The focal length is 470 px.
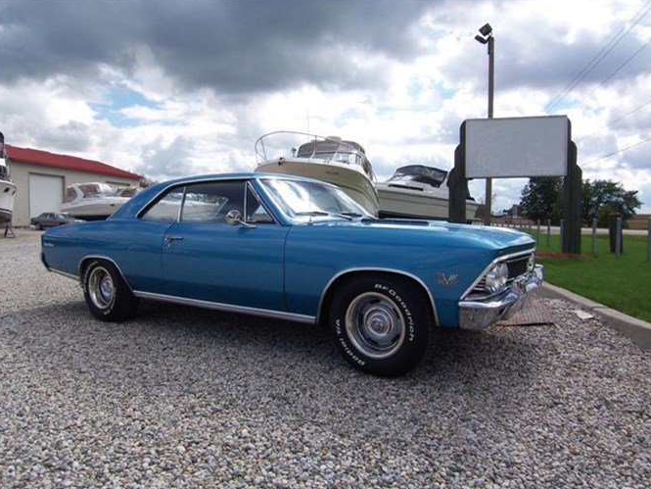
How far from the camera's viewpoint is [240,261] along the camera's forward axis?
3708mm

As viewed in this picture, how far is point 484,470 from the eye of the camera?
85.6 inches

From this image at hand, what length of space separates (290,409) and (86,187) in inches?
719

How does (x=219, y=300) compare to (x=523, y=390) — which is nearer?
(x=523, y=390)

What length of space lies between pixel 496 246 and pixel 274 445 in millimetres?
1801

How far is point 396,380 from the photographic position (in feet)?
10.4

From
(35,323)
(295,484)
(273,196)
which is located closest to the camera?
(295,484)

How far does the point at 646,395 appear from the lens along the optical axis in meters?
3.00

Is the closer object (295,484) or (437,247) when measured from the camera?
(295,484)

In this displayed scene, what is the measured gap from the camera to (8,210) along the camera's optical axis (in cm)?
1912

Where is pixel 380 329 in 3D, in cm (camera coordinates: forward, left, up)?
(326, -38, -60)

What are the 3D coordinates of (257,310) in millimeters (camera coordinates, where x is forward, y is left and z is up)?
(3711, 539, -523)

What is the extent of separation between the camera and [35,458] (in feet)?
7.31

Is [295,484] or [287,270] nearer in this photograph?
[295,484]

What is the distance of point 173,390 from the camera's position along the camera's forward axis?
9.88ft

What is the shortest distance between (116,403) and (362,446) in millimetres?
1527

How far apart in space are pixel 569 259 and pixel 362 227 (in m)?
8.34

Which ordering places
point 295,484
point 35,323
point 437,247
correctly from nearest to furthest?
1. point 295,484
2. point 437,247
3. point 35,323

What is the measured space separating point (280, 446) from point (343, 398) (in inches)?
25.9

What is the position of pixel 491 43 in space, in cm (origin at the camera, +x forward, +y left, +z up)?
(1309, -466, 562)

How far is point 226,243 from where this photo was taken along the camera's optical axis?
12.5 ft

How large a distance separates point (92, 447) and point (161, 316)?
273 centimetres

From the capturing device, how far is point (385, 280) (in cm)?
315
